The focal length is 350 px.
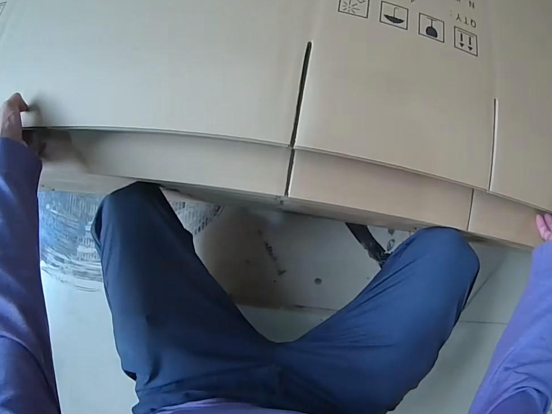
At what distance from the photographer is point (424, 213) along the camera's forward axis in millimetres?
501

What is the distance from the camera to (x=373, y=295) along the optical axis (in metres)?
0.495

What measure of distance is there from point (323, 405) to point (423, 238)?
0.979ft

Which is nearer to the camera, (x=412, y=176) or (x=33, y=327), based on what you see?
(x=33, y=327)

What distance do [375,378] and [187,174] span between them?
1.296 ft

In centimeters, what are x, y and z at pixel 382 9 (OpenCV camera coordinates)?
(15.0, -30.2, 44.0)

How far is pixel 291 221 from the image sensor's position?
0.733m

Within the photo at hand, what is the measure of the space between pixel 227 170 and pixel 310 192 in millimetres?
122

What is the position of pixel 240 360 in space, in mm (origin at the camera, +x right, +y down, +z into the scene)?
(-51, 210, 442)

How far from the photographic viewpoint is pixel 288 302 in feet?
2.386

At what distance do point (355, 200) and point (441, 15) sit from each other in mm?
339

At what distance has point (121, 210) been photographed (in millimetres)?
491

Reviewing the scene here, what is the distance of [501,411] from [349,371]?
219 millimetres

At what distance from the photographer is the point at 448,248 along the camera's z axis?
0.472 meters

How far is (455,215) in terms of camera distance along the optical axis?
49.8 centimetres

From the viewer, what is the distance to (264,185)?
0.484m

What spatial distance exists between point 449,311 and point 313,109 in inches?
13.66

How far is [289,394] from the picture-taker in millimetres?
410

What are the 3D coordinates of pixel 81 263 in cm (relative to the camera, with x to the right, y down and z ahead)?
(-45.4, 11.4, 70.5)
